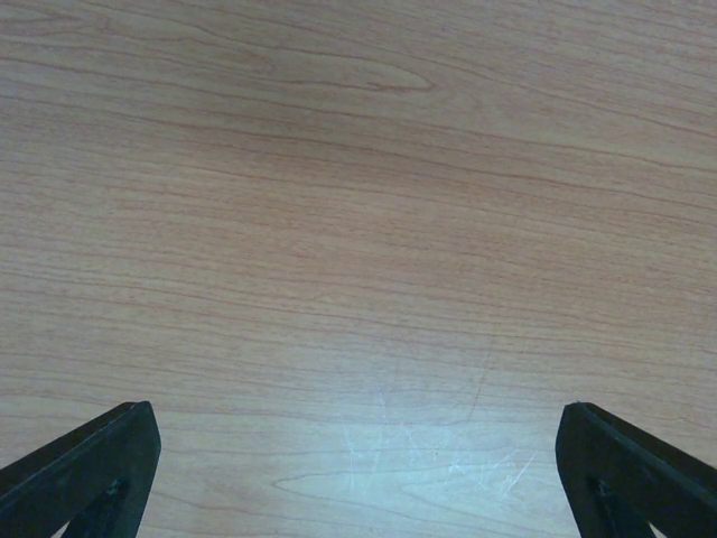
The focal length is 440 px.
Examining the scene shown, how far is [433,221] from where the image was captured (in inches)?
8.34

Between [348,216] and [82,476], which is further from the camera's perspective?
[348,216]

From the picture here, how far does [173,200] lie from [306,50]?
3.58 inches

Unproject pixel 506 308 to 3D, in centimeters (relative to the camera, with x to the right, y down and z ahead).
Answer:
(7.7, 1.9, 22.0)

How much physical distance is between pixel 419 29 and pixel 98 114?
15.1cm

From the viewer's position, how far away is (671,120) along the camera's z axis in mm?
219

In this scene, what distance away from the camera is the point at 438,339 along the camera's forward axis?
0.714 ft

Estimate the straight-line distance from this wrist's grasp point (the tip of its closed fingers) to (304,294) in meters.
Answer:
0.119

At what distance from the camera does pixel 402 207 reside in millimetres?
210

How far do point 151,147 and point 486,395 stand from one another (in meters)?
0.200

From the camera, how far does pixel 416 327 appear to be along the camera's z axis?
21.6cm

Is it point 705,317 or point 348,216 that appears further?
point 705,317

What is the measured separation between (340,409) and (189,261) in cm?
10.1

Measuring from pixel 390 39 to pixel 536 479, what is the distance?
23.3cm

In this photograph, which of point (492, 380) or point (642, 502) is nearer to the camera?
point (642, 502)

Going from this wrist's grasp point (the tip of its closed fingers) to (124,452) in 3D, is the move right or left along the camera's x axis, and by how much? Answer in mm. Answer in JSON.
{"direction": "left", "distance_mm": 44}

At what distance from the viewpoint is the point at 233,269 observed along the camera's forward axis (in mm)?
204

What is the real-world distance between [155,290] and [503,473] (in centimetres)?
19.8

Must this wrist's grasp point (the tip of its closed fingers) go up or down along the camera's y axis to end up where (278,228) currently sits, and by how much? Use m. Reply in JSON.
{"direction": "up", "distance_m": 0.055}

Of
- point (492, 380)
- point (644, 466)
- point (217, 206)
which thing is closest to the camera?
point (644, 466)

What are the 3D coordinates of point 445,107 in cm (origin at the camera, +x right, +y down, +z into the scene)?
(4.3, -7.8, 20.7)

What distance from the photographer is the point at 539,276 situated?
220 millimetres

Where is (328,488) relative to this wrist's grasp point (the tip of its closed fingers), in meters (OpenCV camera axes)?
(-0.014, 0.075, 0.124)

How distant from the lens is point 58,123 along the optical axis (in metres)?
0.191

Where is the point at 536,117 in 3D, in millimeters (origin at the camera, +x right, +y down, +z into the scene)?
(89, -75, 212)

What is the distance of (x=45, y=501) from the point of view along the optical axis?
6.2 cm

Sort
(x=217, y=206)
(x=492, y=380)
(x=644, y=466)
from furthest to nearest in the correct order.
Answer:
(x=492, y=380)
(x=217, y=206)
(x=644, y=466)
